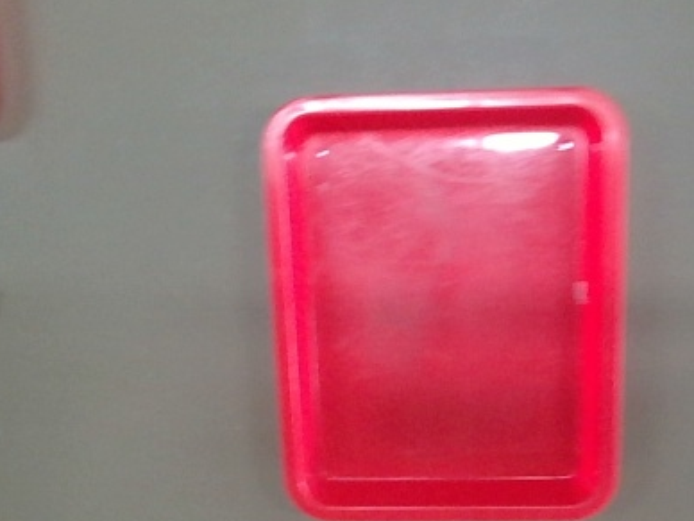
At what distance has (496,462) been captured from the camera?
1.822ft

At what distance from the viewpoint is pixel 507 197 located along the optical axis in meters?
0.534

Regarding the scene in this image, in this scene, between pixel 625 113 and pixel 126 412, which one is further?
pixel 126 412

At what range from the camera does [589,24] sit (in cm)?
51.3

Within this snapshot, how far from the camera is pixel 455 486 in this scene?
556 millimetres

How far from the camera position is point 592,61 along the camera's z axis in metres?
0.515

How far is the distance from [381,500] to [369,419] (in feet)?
0.217

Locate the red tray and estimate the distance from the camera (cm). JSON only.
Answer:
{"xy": [449, 307], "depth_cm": 54.9}

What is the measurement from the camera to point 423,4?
53.0 cm

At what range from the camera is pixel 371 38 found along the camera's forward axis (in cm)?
53.9

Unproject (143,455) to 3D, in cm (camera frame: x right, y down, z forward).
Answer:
(-17.4, 16.8, 60.4)

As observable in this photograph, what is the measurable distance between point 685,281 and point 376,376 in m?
0.258

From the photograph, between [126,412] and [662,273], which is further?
[126,412]

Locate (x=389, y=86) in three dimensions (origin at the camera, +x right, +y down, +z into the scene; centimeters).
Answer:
(3.3, -13.2, 54.0)

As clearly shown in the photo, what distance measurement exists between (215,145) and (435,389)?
262 mm

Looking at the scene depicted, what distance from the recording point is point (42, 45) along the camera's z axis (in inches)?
22.79

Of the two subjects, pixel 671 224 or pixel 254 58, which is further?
pixel 254 58

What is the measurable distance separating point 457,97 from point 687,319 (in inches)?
9.88
